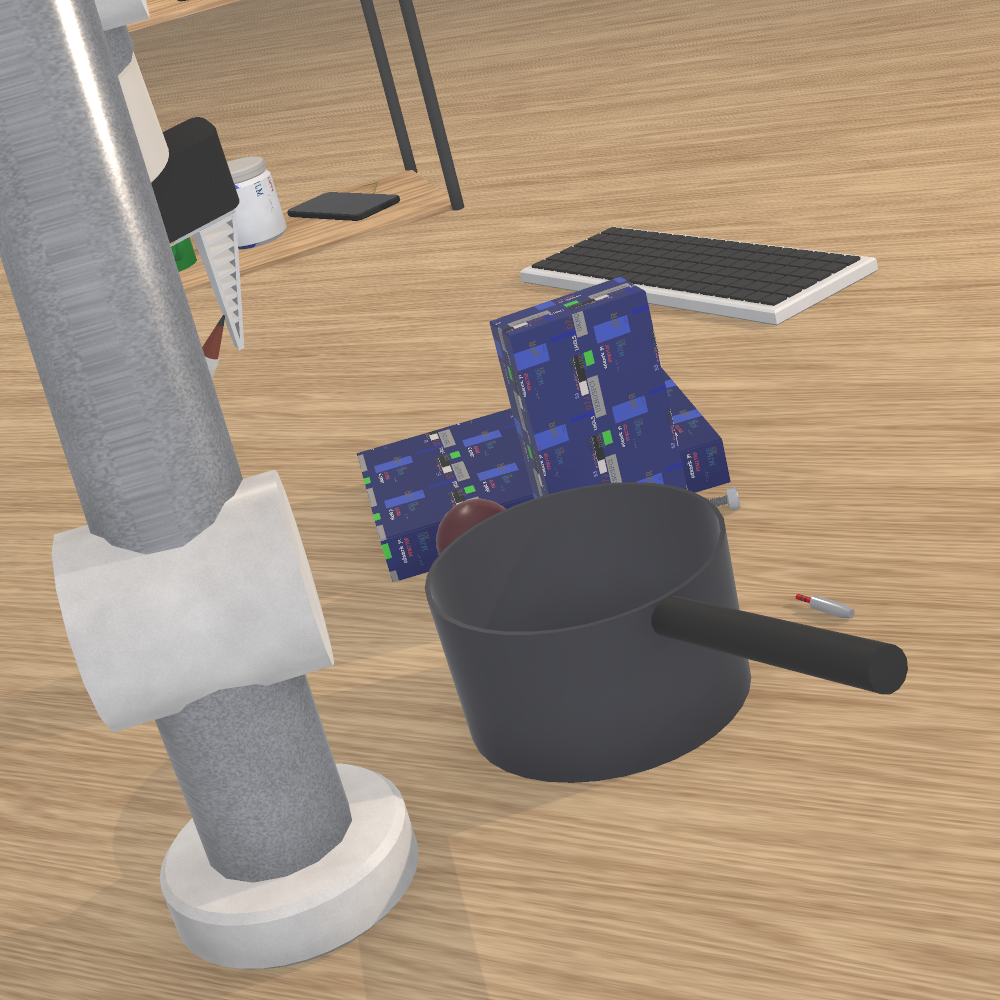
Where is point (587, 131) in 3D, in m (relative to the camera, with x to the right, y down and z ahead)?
(0.116, -0.489, 2.241)

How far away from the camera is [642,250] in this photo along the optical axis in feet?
5.45

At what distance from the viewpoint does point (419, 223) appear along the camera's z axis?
2.02 m

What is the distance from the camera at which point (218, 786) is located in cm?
80.8

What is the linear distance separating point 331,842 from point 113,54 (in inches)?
17.90

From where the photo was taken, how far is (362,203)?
2115 mm

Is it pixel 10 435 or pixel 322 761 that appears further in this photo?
pixel 10 435

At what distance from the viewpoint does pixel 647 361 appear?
103.6 cm

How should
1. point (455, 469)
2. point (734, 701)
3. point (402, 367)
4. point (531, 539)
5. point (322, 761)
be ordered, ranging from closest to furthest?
point (322, 761) < point (734, 701) < point (531, 539) < point (455, 469) < point (402, 367)

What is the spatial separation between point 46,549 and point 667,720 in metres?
0.67

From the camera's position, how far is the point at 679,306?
60.24 inches

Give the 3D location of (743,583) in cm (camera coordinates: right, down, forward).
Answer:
(15.2, 5.2, 105.5)

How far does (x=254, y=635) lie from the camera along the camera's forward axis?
765 mm

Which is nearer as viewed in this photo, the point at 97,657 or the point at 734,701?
the point at 97,657

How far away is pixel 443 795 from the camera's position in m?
0.92

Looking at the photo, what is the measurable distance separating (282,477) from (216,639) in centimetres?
64.1

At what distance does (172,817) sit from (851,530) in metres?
0.46

